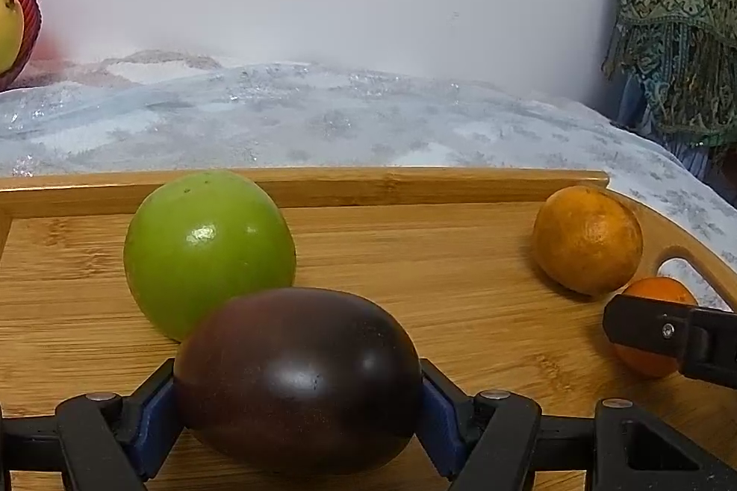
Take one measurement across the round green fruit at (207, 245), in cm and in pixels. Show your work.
Real size ≈ 5.6 cm
Edge pixels: (128, 286), (278, 209)
Apparent size = √((278 - 128)² + (286 - 209)²) = 169 px
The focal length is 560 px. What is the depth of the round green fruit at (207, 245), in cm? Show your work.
Distance = focal length × real size / apparent size = 560 × 5.6 / 169 = 18.6 cm
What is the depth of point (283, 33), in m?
0.604
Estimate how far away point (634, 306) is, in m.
0.181
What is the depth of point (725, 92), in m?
0.589
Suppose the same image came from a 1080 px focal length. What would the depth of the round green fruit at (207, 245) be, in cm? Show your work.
Distance = focal length × real size / apparent size = 1080 × 5.6 / 169 = 35.8 cm
